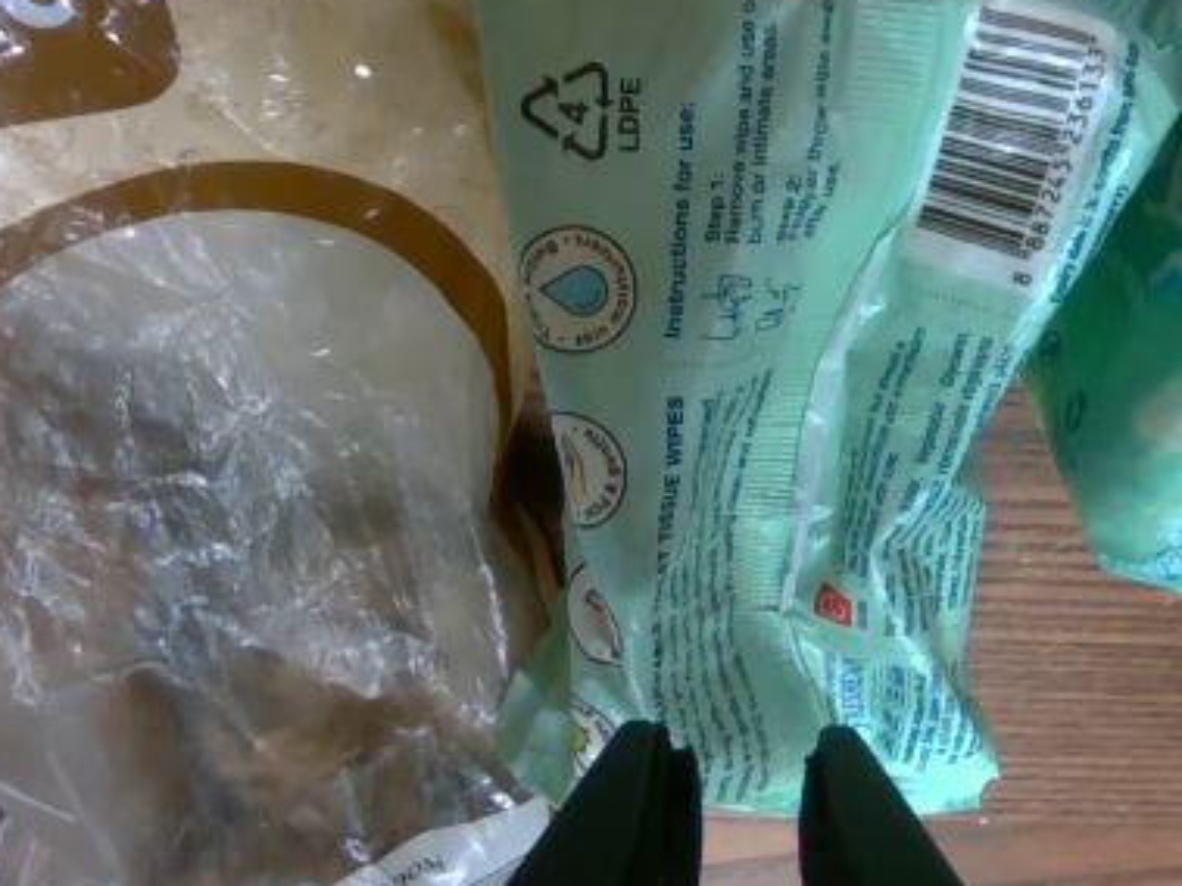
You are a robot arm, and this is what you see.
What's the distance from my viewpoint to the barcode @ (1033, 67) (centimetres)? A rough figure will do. 10
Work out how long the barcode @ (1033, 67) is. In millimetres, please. 26
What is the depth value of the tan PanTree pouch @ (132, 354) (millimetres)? 117
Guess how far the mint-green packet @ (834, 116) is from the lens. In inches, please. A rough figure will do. 4
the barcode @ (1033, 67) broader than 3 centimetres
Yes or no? no
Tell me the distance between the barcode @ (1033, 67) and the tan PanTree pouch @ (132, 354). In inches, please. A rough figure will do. 4
